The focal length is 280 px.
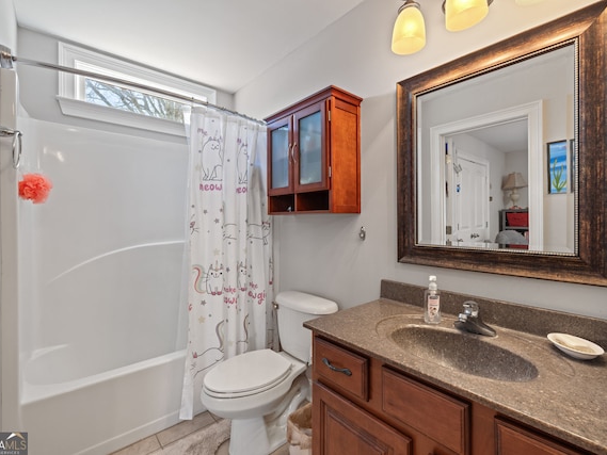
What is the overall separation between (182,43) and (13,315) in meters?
1.79

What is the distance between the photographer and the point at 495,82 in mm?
1097

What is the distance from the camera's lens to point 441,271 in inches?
49.8

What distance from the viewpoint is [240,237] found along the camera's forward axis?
6.28 feet

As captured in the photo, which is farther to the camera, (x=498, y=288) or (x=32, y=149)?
(x=32, y=149)

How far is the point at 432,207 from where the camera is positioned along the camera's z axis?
1296mm

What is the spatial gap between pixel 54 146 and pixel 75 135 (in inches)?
5.4

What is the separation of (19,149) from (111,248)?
3.33 feet

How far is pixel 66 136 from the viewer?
1854mm

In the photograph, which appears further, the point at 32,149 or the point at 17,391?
the point at 32,149

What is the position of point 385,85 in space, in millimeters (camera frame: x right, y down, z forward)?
(421, -729, 1439)

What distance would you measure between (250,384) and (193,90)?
234 centimetres

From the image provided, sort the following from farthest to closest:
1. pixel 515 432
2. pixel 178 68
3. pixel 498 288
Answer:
pixel 178 68 → pixel 498 288 → pixel 515 432

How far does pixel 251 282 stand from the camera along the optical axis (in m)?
2.03

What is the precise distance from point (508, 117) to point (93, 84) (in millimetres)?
2593

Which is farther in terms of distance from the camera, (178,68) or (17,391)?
(178,68)

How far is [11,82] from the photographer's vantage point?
1.13 m

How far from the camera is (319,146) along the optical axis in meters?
1.51

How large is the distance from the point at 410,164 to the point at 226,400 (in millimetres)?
1416

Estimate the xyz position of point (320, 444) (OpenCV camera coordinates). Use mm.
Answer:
(66, 851, 1094)

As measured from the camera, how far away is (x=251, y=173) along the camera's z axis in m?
1.99

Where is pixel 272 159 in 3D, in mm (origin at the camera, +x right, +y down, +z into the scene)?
(-210, -460, 1878)

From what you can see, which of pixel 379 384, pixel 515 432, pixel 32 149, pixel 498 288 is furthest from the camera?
pixel 32 149
